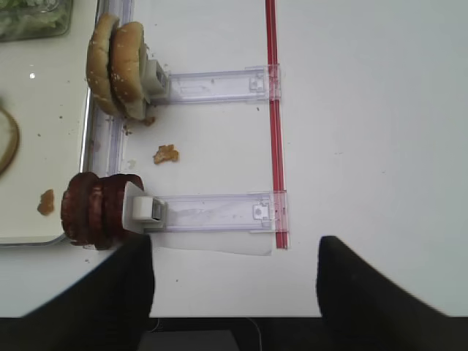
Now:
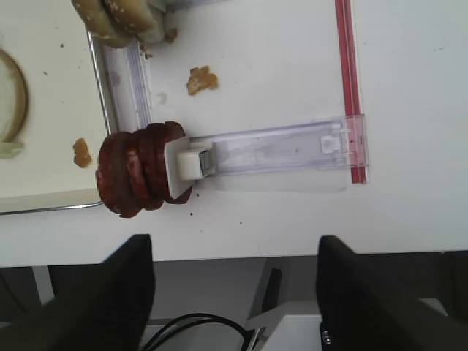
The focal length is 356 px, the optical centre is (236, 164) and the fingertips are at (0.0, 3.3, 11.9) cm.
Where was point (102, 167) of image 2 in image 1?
[70, 189]
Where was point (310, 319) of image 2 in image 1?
out of view
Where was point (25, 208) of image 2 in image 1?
out of view
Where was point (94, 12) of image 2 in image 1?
[102, 78]
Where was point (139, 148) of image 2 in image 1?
[104, 186]
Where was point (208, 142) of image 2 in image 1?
[162, 199]
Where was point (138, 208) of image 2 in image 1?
[89, 240]
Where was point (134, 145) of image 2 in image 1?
[100, 183]
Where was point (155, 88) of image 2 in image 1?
[127, 156]
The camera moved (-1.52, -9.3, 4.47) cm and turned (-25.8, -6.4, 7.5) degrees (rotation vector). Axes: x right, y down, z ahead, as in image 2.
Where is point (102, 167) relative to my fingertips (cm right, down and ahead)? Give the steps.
In image 1: (70, 189)
Lens distortion: small
With the camera's turn undone = (70, 189) rotated by (25.8, 6.4, -7.5) degrees = (103, 45)
Shift in y = 45 - 167 = -122 px
Pixels from centre = 45 - 164 = -119 px
Depth = (focal length * move down - pixels from centre * move ahead) / shift = (356 * (-9.3) - (-119) * 4.47) / (-122) = (-3310.8 - (-531.93)) / (-122) = -2778.87 / (-122) = 22.8 cm
Right of the camera = (x - centre x) * depth / focal length = (102 - 236) * 22.8 / 356 = -8.6 cm
Down from the camera = (y - centre y) * depth / focal length = (167 - 164) * 22.8 / 356 = 0.2 cm
Offset = (right, down, depth) - fingertips = (-8.6, 0.2, 22.8) - (0.0, 3.3, 11.9) = (-8.6, -3.1, 10.9) cm
Between the fingers? no
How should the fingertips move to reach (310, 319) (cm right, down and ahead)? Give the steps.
In image 1: out of view, so can't triangulate
Depth by eye ≈ 27.6 cm
Right of the camera = (x - centre x) * depth / focal length = (310 - 236) * 27.6 / 356 = 5.7 cm
Down from the camera = (y - centre y) * depth / focal length = (319 - 164) * 27.6 / 356 = 12.0 cm
Offset = (right, down, depth) - fingertips = (5.7, 12.0, 27.6) - (0.0, 3.3, 11.9) = (5.7, 8.7, 15.7) cm
Between the fingers? no
